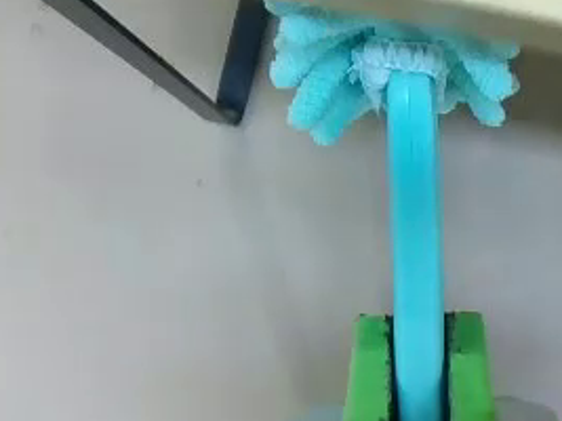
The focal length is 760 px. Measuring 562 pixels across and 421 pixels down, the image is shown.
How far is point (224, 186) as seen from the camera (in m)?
0.272

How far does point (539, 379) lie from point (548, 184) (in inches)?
2.71

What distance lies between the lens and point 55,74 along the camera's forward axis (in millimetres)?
285

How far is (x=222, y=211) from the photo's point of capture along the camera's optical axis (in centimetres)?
27.1

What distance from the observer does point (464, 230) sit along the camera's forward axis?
0.257 meters

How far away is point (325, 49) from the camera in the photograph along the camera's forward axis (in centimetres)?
14.4

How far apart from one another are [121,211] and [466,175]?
0.410 ft

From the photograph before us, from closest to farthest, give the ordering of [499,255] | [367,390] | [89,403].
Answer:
[367,390]
[499,255]
[89,403]

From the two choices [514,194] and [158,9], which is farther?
[158,9]

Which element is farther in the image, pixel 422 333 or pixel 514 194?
pixel 514 194

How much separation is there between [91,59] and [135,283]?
86mm

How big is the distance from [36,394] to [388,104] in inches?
8.02

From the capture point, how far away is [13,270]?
28.3cm

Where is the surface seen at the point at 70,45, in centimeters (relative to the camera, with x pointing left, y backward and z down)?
(8.3, -28.4, -6.2)

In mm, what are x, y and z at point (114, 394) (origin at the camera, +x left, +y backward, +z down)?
(62, -274, 68)

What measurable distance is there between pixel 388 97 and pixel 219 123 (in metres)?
0.136

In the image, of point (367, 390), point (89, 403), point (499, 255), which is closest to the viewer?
point (367, 390)

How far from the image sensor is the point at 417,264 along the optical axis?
0.430 feet

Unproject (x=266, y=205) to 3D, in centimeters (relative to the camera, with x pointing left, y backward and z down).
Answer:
(0.5, -26.9, -0.2)

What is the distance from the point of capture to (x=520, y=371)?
0.825 feet

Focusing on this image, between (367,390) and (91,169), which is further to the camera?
(91,169)

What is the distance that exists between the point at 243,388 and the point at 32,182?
4.35 inches

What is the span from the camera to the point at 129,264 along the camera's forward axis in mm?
276
